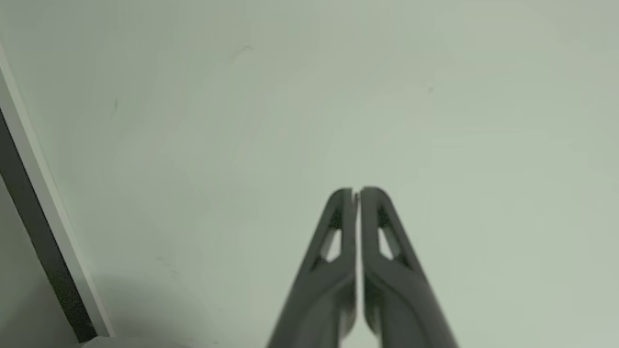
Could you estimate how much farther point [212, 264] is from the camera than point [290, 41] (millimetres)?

around 213 millimetres

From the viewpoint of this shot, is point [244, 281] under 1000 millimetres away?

yes

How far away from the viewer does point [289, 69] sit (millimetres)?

around 581 millimetres

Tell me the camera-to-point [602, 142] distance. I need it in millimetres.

around 598 millimetres

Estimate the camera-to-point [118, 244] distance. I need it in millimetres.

around 767 millimetres

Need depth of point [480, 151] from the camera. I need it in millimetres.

around 622 millimetres

